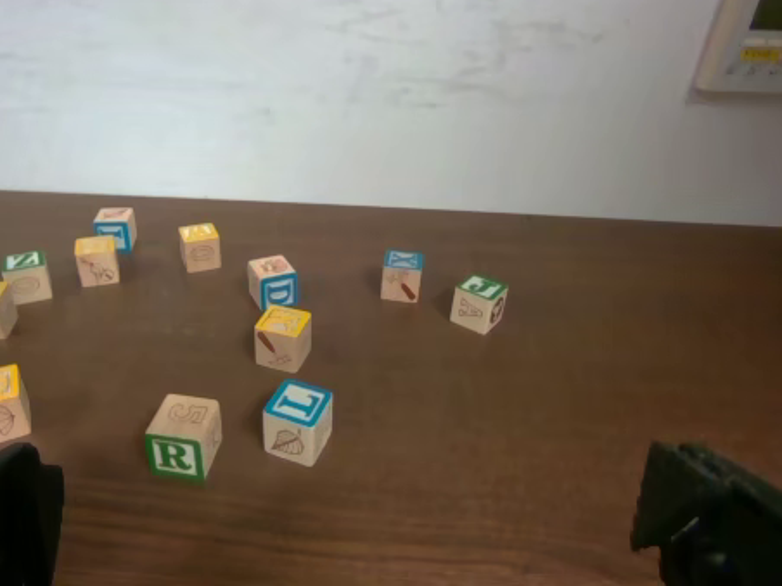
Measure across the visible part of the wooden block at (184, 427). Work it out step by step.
True size: about 4.2 cm
Edges: (177, 477), (189, 396)
Size in pixels = sqrt((189 - 177)^2 + (477 - 396)^2) = 82 px
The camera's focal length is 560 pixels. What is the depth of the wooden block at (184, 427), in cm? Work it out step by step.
Distance = focal length * true size / size in pixels = 560 * 4.2 / 82 = 28.7 cm
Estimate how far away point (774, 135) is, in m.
0.563
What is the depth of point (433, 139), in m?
0.587
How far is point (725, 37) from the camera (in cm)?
50.8
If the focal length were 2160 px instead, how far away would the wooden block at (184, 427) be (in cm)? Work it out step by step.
Distance = focal length * true size / size in pixels = 2160 * 4.2 / 82 = 110.6 cm
